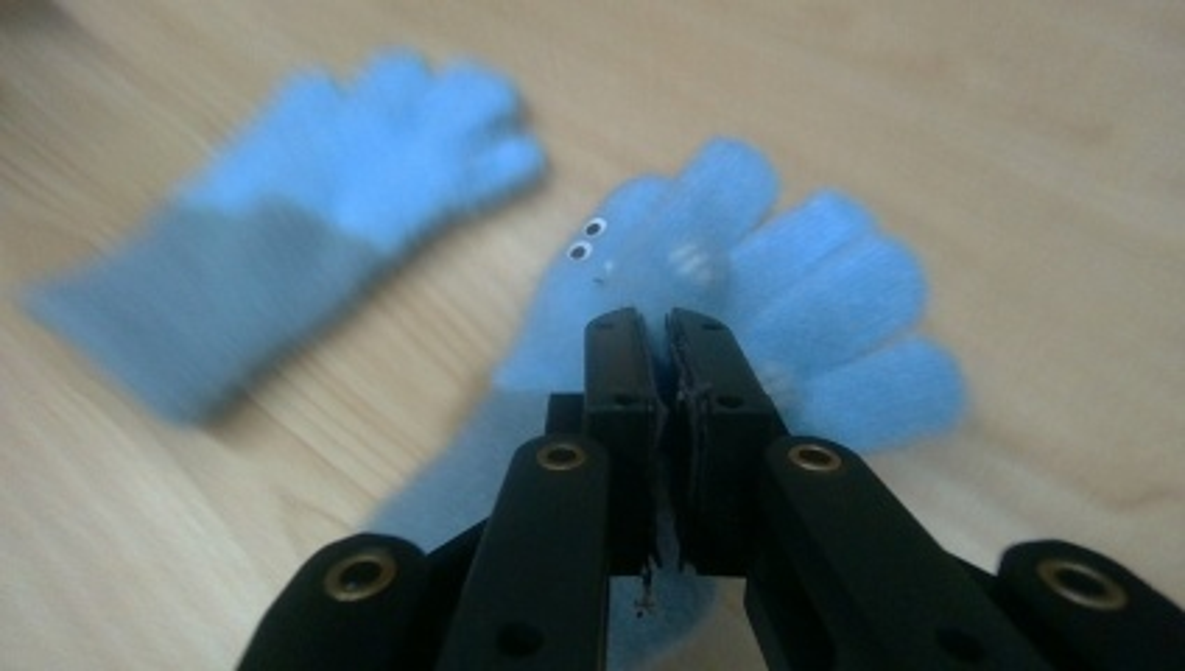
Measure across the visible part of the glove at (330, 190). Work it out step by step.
Physical size ≈ 12.9 cm
Edge pixels: (97, 360), (490, 74)
Size in pixels = sqrt((490 - 97)^2 + (360 - 74)^2) = 486 px
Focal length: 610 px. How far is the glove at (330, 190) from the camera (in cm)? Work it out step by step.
Depth = focal length * physical size / size in pixels = 610 * 12.9 / 486 = 16.2 cm
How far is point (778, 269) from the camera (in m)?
0.145
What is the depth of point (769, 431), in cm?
7.6
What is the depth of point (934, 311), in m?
0.154
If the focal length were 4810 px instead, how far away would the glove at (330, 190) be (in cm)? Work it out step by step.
Depth = focal length * physical size / size in pixels = 4810 * 12.9 / 486 = 127.7 cm
